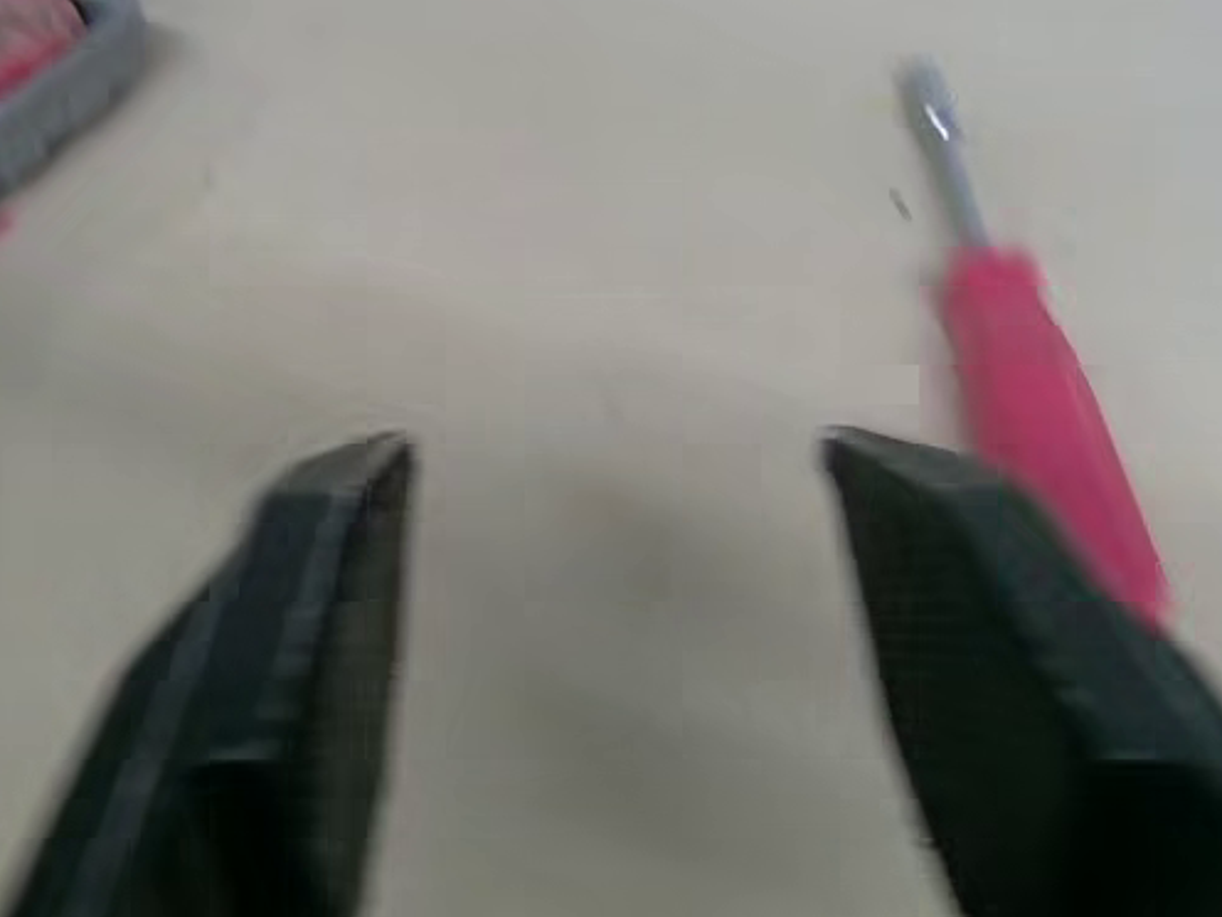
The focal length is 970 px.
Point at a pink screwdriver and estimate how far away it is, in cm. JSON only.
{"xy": [1031, 393], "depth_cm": 17.8}
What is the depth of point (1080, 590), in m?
0.065
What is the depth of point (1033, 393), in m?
0.178
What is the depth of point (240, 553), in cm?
7.1
